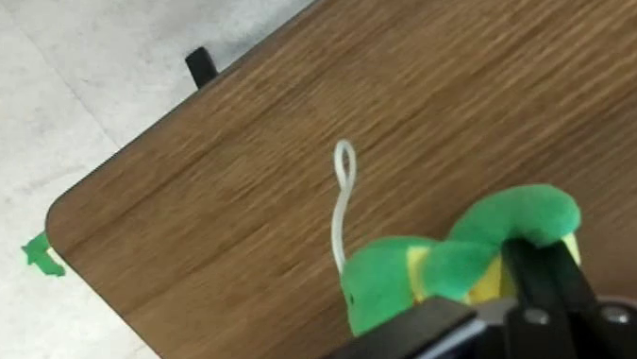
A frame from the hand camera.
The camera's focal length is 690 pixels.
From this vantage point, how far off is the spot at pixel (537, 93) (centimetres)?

Estimated at 28.6 centimetres.

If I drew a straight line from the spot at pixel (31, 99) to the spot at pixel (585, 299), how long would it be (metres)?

approx 0.951 metres

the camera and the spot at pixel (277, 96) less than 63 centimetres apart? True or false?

True

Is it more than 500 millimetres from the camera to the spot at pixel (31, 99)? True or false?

True

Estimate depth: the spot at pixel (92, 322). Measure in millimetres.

I'd say 1033 millimetres.

